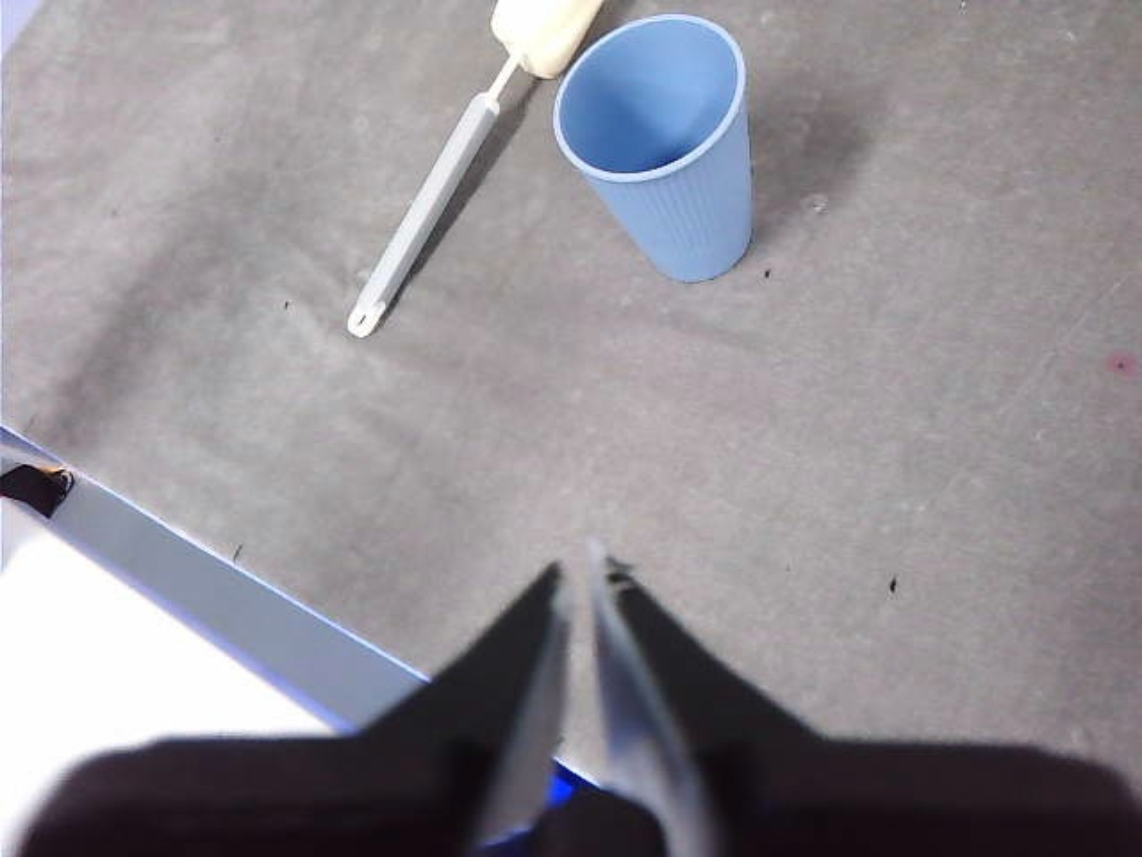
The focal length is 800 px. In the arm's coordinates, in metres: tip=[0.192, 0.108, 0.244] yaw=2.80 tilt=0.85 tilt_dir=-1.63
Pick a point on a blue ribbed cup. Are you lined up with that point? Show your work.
Blue ribbed cup: pixel (652, 124)
Going straight down, the gripper lands at: (749, 719)
Gap right in the picture: about -0.017 m
Gap up in the picture: about 0.263 m
Picture right, in the arm's axes = (cos(yaw), sin(yaw)) = (cos(2.80), sin(2.80)) = (-0.942, 0.335)
Picture up, in the arm's axes = (-sin(yaw), cos(yaw)) = (-0.335, -0.942)
Move = gap right * picture right + gap up * picture up = -0.017 * (-0.942, 0.335) + 0.263 * (-0.335, -0.942) = (-0.072, -0.253) m
New position = tip + move = (0.192, 0.108) + (-0.072, -0.253) = (0.120, -0.145) m
Length of the move = sqrt((-0.072)^2 + (-0.253)^2) = 0.263 m
Lined up (within 0.02 m)? 0.263 >= 0.02, so no
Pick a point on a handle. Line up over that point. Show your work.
Handle: pixel (477, 120)
Going straight down, the gripper lands at: (749, 719)
Gap right in the picture: about -0.129 m
Gap up in the picture: about 0.335 m
Picture right, in the arm's axes = (cos(yaw), sin(yaw)) = (cos(2.80), sin(2.80)) = (-0.942, 0.335)
Picture up, in the arm's axes = (-sin(yaw), cos(yaw)) = (-0.335, -0.942)
Move = gap right * picture right + gap up * picture up = -0.129 * (-0.942, 0.335) + 0.335 * (-0.335, -0.942) = (0.009, -0.359) m
New position = tip + move = (0.192, 0.108) + (0.009, -0.359) = (0.201, -0.251) m
Length of the move = sqrt(0.009^2 + (-0.359)^2) = 0.359 m
Lined up before moving (within 0.02 m)? 0.359 >= 0.02, so no
